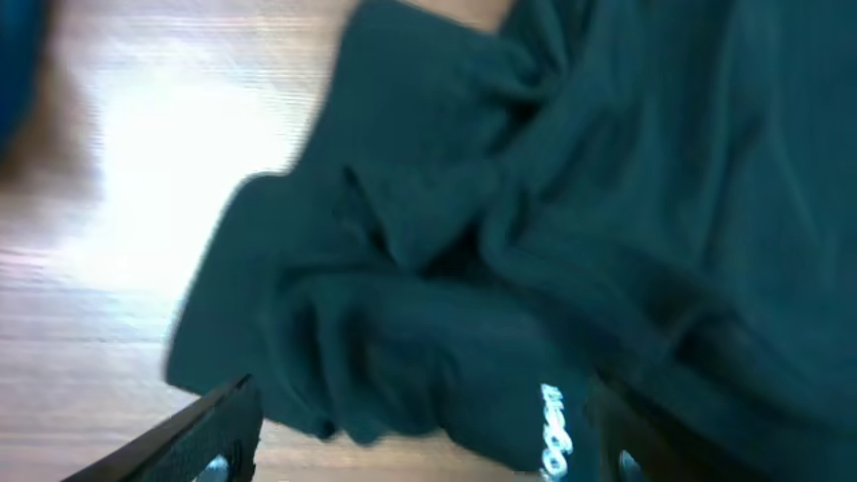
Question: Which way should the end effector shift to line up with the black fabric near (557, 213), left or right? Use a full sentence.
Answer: The side of the gripper that the black fabric near (557, 213) is on is the right.

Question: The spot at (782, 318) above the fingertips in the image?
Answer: Yes.

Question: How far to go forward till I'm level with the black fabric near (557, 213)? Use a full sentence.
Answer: The along-axis distance from the fingertips to the black fabric near (557, 213) works out to 4.2 inches.

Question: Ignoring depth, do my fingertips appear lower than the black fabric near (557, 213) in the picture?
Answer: Yes.

